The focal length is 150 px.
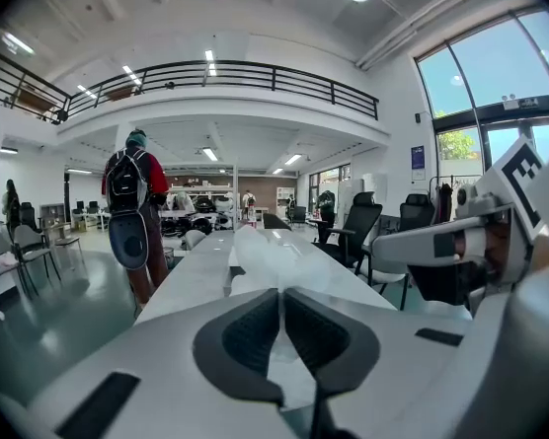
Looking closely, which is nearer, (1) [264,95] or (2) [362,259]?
(2) [362,259]

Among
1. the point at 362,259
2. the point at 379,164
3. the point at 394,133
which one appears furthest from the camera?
the point at 379,164

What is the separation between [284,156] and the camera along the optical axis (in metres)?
4.634

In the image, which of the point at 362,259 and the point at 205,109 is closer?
the point at 362,259

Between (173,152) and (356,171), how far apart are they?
5652 millimetres

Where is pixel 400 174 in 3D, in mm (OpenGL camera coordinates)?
(2664, 960, -2497)

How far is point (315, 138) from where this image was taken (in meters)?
3.454

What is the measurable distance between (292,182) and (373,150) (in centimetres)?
306.0

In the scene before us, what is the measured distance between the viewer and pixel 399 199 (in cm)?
257.2

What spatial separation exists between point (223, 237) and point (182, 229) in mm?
1794

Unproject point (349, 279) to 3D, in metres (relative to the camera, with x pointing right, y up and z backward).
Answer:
(0.260, -0.213, -0.468)

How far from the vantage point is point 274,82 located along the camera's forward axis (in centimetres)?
223.7

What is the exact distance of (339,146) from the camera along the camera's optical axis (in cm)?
382.7

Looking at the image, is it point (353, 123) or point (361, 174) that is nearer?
point (353, 123)

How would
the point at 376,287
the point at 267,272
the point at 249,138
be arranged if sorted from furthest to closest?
the point at 249,138 > the point at 376,287 > the point at 267,272

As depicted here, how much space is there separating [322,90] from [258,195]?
3.919m

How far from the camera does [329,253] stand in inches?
54.67

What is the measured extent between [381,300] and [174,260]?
100.86 inches

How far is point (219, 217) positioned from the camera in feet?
8.025

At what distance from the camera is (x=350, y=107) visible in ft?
8.470

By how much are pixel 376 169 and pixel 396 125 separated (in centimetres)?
113.0

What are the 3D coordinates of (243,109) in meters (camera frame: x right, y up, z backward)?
(-0.521, 1.797, -2.088)

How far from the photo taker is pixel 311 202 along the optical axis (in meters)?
5.469
